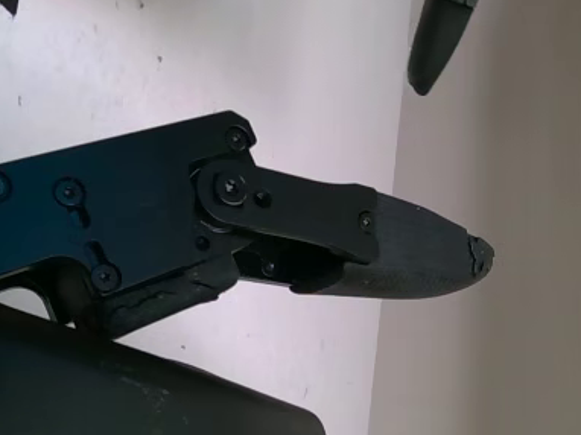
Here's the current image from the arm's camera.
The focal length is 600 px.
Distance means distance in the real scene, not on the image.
Operator: Measure how far the spot at pixel x=359, y=95 and the spot at pixel x=52, y=187 are from each other.
Robot: 52.2 centimetres.
Operator: Measure how far the spot at pixel x=46, y=201 and the spot at pixel x=242, y=225 are from each other.
Robot: 2.8 centimetres.
Operator: Measure how far the spot at pixel x=571, y=297 and the spot at pixel x=571, y=177 are from each other.
Robot: 15.6 centimetres.
Operator: Quick one: depth of the spot at pixel x=52, y=187?
Robot: 7.9 centimetres.
Operator: Estimate depth: the spot at pixel x=516, y=127.
Robot: 77.6 centimetres.
Operator: Looking from the camera, how much further away is the spot at pixel x=571, y=177 than the spot at pixel x=359, y=95?
Robot: 15.2 centimetres.
Operator: What is the distance between the camera and the spot at pixel x=571, y=297?
Robot: 66.2 centimetres.
